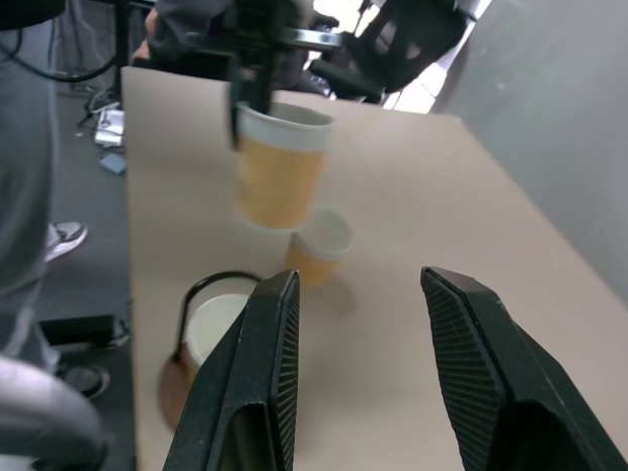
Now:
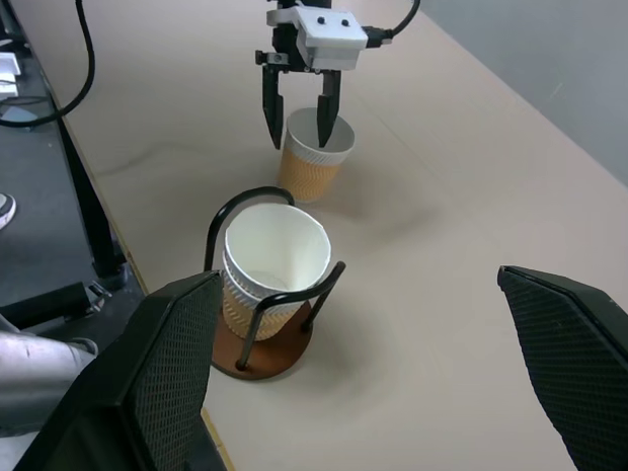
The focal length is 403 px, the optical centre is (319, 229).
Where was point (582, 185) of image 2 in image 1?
[606, 334]
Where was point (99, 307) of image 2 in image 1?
[121, 342]
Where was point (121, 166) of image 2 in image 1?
[152, 224]
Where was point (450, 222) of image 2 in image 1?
hidden
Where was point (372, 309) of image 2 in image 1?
[332, 407]
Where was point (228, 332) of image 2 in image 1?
[186, 393]
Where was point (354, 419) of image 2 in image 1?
out of view
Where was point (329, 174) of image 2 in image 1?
[324, 269]
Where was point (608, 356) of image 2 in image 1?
on the gripper
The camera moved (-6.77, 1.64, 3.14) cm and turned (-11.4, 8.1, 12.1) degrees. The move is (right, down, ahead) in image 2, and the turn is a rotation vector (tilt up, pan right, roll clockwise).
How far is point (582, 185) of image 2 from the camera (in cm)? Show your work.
Match in image 1: (606, 334)
Lens distortion: small
With the camera's turn undone = (606, 334) rotated by (11.4, -8.1, -12.1) degrees = (530, 197)
Parallax in x = 530 - 582 = -52 px
Pixels from centre = 530 - 319 = 211 px
Depth = (focal length × move right - pixels from centre × move ahead) / parallax = (403 × (-6.77) - 211 × 3.14) / (-52) = (-2728.31 - 662.54) / (-52) = -3390.85 / (-52) = 65.2 cm
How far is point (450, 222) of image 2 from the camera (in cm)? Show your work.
Match in image 1: hidden, so can't triangulate
Estimated depth ≈ 50.1 cm
